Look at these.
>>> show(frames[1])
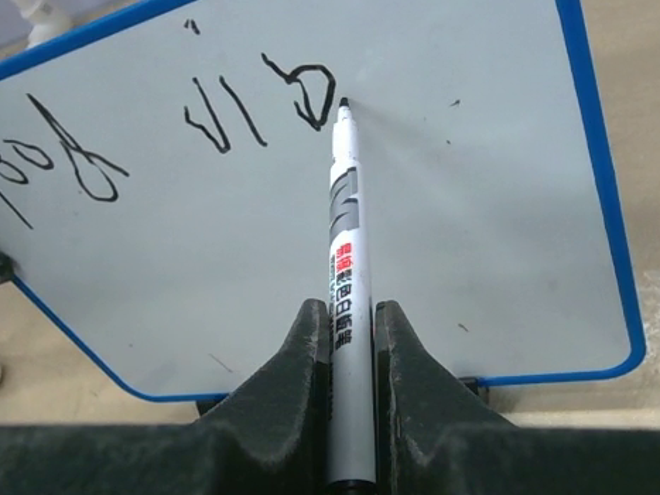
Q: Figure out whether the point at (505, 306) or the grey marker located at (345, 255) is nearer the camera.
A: grey marker located at (345, 255)
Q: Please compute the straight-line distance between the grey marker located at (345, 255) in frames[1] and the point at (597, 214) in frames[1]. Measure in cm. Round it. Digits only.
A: 12
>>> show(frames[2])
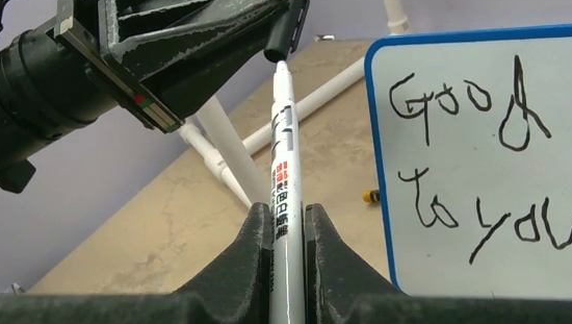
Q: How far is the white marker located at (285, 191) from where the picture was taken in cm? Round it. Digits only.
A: 14
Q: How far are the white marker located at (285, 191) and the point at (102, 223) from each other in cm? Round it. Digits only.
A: 71
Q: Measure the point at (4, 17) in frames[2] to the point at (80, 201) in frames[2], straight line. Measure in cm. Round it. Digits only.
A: 29
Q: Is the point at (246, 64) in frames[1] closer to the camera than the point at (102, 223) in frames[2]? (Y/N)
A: Y
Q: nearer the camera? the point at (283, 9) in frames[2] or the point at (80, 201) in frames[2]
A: point at (283, 9) in frames[2]
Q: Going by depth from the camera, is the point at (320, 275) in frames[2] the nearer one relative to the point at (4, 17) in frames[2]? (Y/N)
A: Y
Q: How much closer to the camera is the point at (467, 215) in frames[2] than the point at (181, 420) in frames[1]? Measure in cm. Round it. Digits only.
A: 11
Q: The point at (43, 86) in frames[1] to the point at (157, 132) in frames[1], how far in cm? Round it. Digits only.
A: 5
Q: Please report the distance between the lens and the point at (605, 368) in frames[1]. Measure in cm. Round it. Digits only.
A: 26
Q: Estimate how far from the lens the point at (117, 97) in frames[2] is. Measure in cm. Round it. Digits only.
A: 23
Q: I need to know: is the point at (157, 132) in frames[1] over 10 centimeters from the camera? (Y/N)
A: Y
